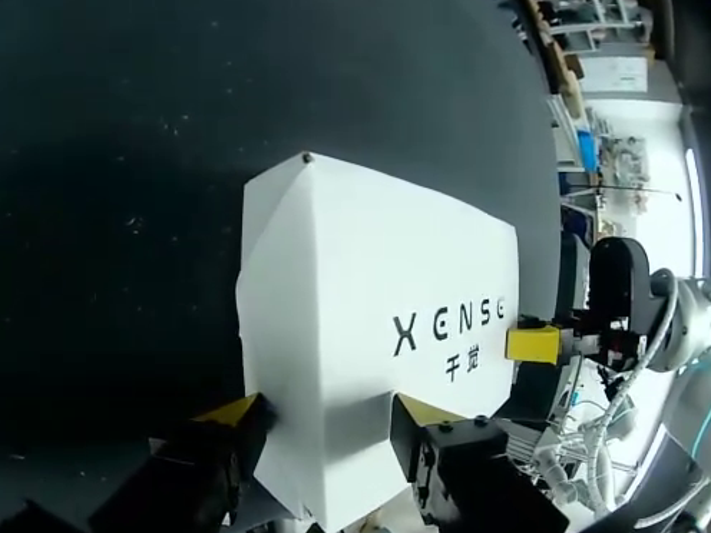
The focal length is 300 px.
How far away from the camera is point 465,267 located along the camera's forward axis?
6.21 inches

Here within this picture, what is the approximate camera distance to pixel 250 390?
0.113m

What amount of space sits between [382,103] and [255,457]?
194 mm

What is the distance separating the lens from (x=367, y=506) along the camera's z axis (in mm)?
103

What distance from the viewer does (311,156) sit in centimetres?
9.5

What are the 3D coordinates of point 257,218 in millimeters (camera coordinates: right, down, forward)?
(-36, -18, 106)

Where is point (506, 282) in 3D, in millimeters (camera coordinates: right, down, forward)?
(113, 10, 205)

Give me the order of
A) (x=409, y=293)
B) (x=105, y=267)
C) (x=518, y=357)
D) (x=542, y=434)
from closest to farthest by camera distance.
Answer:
(x=105, y=267) → (x=409, y=293) → (x=518, y=357) → (x=542, y=434)

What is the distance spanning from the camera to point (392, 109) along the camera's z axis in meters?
0.172

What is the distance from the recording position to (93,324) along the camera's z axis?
0.075 m

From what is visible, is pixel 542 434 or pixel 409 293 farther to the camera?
pixel 542 434

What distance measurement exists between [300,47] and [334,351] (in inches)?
5.83

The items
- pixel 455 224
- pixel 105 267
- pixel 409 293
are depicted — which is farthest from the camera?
pixel 455 224

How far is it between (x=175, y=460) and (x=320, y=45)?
0.194m

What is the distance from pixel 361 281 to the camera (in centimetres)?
10.5

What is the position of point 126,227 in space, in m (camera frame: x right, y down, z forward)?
(-0.080, -0.016, 0.084)

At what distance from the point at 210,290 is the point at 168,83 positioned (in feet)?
0.289

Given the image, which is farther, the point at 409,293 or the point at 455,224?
the point at 455,224

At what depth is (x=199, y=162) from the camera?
0.332 feet

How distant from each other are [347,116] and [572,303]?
43.36 inches

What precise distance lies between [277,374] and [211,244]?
5.6cm

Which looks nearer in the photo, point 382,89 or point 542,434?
point 382,89

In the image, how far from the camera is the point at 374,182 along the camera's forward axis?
0.112 m
